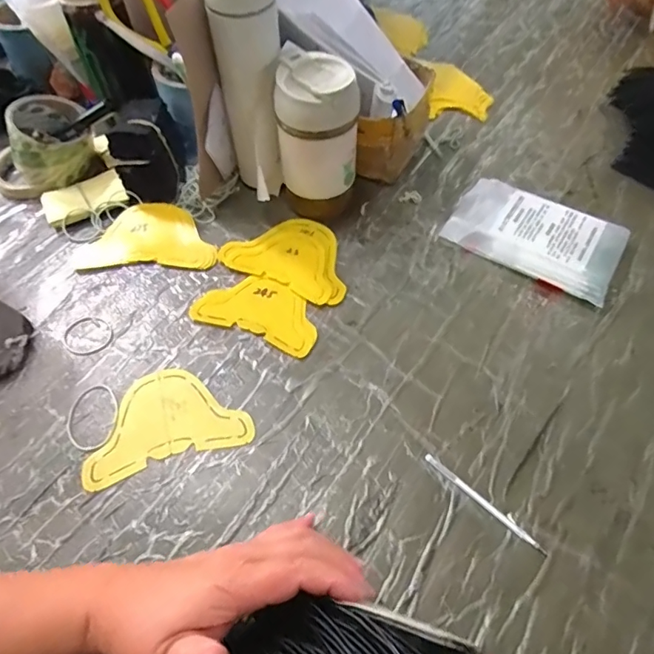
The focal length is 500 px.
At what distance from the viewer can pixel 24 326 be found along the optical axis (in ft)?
1.573

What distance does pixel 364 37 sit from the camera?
0.585 meters

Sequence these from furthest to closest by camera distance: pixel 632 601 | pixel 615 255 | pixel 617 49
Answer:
pixel 617 49, pixel 615 255, pixel 632 601

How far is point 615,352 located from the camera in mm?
469

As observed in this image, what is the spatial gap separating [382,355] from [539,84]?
49.7 centimetres

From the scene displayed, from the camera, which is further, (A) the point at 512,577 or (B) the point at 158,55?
(B) the point at 158,55

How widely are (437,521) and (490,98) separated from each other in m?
0.570

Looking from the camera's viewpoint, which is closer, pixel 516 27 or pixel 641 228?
pixel 641 228

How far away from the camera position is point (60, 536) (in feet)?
1.261

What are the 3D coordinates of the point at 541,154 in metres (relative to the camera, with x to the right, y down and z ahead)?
(0.270, -0.217, 0.626)

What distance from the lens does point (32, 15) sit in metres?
0.594

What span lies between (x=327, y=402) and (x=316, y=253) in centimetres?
17.4

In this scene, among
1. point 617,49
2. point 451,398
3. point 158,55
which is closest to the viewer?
point 451,398

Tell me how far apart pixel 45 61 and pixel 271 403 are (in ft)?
1.912

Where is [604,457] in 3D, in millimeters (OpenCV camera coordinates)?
(231, 108, 412)

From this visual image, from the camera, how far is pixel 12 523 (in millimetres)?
390

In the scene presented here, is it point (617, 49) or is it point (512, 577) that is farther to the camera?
point (617, 49)

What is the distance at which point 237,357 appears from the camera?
47.7 centimetres

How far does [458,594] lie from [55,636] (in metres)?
0.260

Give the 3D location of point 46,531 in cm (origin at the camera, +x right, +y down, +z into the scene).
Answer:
(-21.8, 15.9, 38.6)

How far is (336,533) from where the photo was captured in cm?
38.4

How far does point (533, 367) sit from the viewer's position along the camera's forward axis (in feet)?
1.528

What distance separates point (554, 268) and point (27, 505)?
52.4 cm
